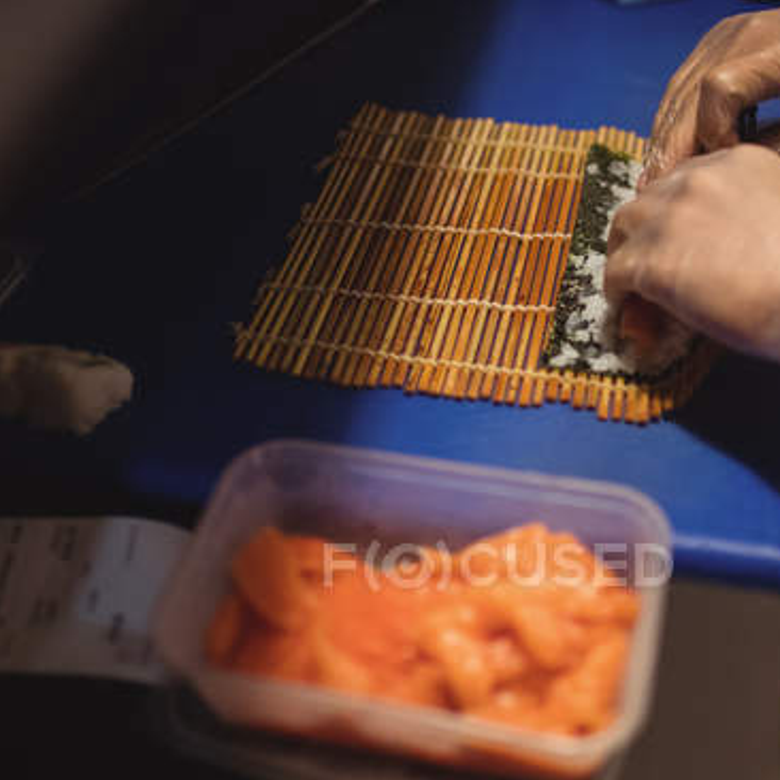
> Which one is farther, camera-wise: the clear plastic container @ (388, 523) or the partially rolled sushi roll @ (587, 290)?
partially rolled sushi roll
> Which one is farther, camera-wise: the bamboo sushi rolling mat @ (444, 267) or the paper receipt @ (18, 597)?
bamboo sushi rolling mat
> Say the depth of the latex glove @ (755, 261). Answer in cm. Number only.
42.9
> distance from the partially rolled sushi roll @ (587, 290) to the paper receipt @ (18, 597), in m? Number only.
0.301
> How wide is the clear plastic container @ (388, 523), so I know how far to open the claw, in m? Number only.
0.118
